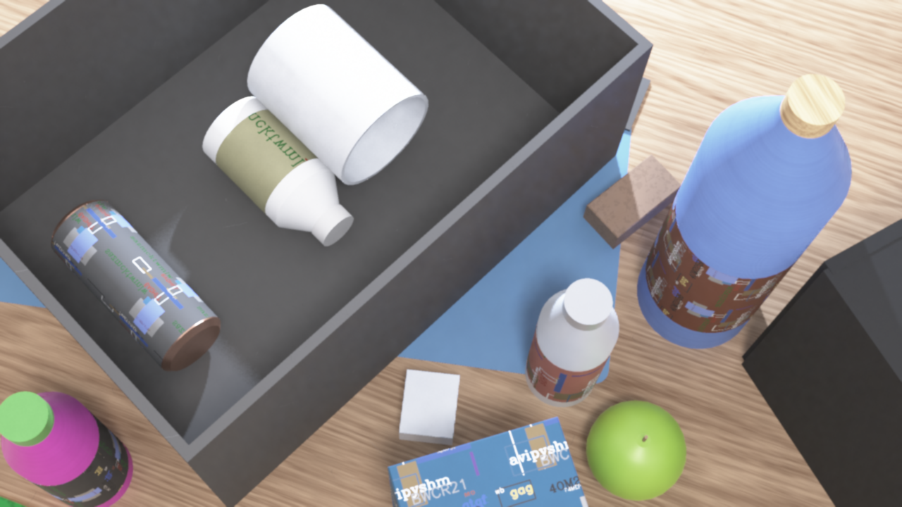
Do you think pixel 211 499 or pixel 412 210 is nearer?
pixel 211 499

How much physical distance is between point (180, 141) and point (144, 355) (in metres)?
0.17

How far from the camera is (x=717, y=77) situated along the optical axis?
1.01 m

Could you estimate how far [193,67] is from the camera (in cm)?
99.6

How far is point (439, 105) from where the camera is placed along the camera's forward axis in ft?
3.24

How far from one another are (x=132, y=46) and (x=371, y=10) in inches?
7.98

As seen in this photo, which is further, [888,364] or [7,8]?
[7,8]

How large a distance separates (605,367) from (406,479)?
9.91 inches

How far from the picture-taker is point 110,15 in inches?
34.37

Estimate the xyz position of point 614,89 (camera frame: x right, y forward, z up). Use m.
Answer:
(0.109, 0.827, 0.110)

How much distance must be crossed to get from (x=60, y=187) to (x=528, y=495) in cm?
46.4

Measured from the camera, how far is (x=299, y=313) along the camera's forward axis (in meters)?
0.92

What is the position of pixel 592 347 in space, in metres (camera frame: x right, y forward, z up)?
(0.090, 0.789, -0.060)

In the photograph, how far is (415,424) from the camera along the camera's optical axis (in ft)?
2.88

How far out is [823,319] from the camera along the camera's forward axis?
762mm

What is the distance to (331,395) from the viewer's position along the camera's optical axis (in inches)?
33.61

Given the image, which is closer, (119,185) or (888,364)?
(888,364)

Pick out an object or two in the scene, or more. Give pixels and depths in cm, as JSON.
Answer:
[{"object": "mug", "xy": [336, 94], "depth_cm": 87.1}, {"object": "bottle", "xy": [571, 343], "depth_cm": 78.6}]
